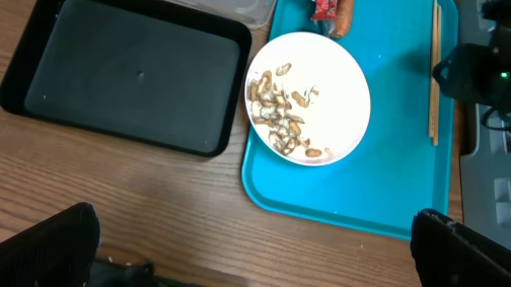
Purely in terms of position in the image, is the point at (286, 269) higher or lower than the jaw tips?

Lower

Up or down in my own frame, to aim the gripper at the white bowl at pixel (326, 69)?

Down

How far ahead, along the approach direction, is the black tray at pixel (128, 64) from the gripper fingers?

About 34.9cm

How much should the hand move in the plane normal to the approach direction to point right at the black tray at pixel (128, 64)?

Left 17.2cm, then down 7.2cm

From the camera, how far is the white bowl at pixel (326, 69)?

About 47.7cm

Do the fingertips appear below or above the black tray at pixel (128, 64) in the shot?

Below

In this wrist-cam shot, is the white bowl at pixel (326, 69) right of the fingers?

Yes

